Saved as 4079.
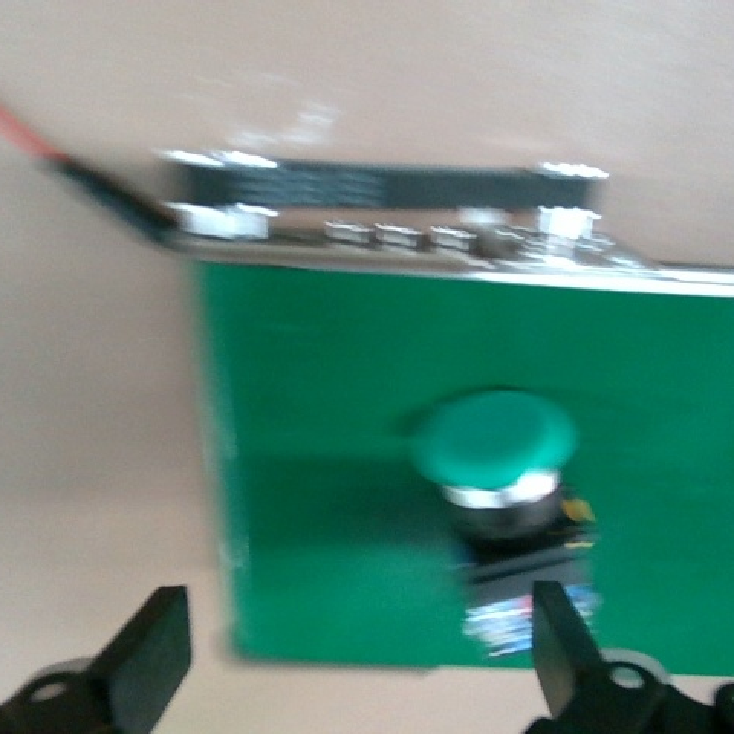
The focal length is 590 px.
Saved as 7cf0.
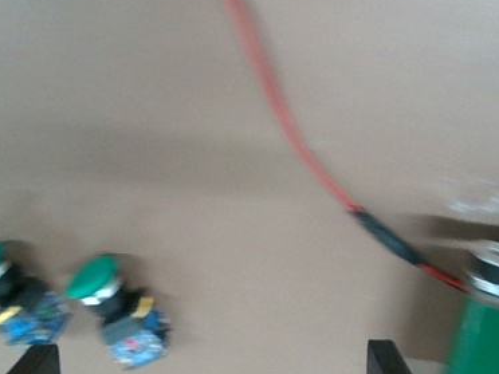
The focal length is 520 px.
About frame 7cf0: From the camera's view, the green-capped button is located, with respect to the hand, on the left.
